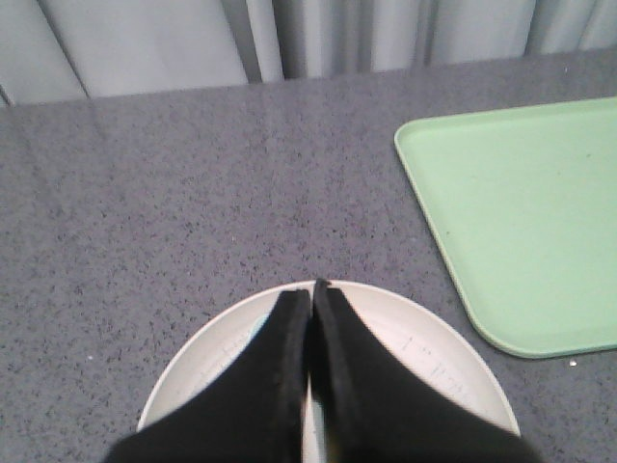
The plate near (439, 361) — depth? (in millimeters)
287
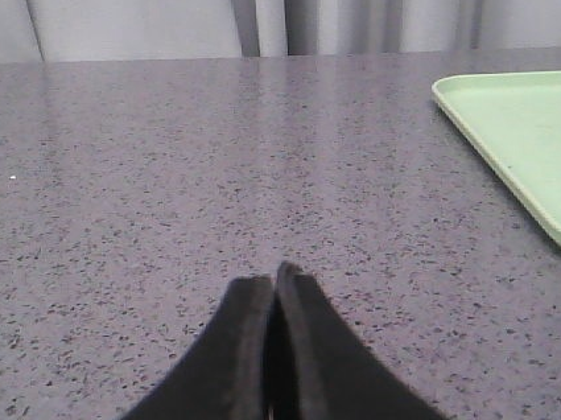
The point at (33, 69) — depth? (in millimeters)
599
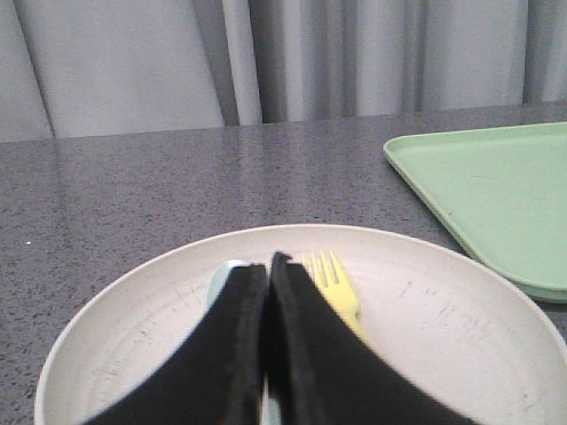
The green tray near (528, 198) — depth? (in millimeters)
399
